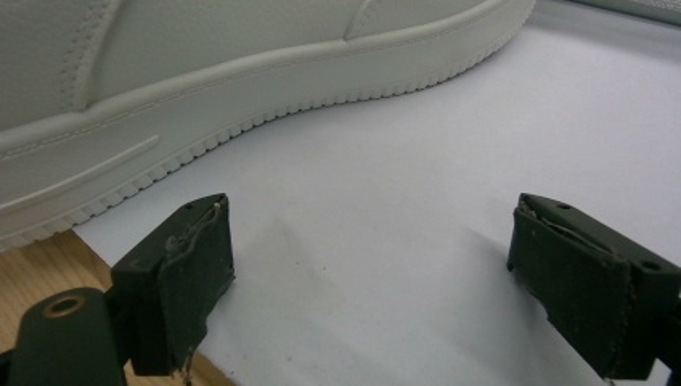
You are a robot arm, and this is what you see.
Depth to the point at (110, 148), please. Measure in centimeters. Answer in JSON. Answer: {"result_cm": 10.7}
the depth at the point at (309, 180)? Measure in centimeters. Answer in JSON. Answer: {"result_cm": 12.2}
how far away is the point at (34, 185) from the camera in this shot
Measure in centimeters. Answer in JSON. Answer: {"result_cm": 10.0}
